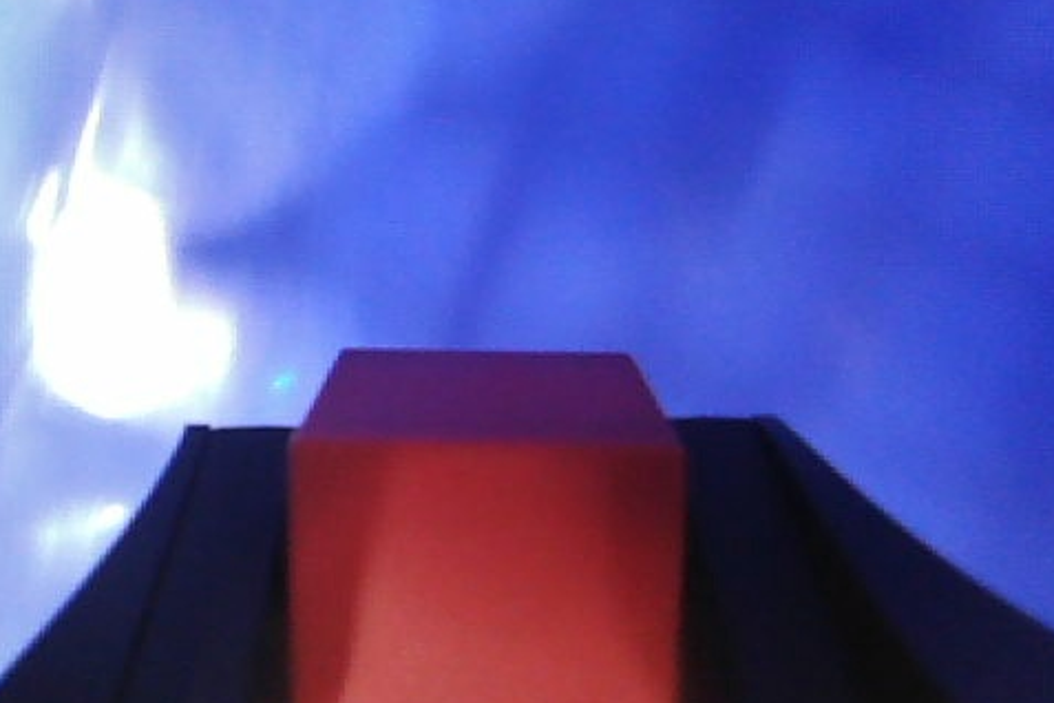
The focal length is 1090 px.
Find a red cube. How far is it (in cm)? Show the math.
Location: (489, 593)
Opposite edges: (290, 558), (683, 558)
Size in pixels = 683 − 290 = 393 px
True size ≈ 3.3 cm
Distance = focal length × true size / size in pixels = 1090 × 3.3 / 393 = 9.2 cm
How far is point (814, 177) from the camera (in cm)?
17.8
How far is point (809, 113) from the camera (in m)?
0.18
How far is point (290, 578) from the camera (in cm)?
9.3
